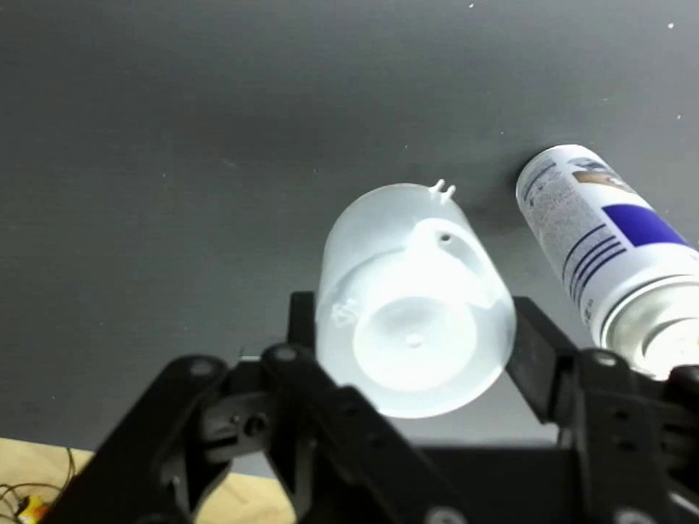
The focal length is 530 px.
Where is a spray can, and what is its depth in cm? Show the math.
Position in the image: (628, 255)
Endpoints: (578, 310), (663, 220)
Apparent size = √((663 − 578)² + (310 − 220)²) = 124 px
Actual size ≈ 6.1 cm
Distance from the camera = focal length × actual size ÷ apparent size = 530 × 6.1 ÷ 124 = 26.1 cm
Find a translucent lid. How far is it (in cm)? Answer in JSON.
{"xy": [414, 306], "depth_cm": 15.6}
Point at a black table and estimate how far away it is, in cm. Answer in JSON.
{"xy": [65, 218], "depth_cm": 44.0}
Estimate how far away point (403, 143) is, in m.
0.382
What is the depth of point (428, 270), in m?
0.158
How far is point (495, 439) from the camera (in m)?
0.529
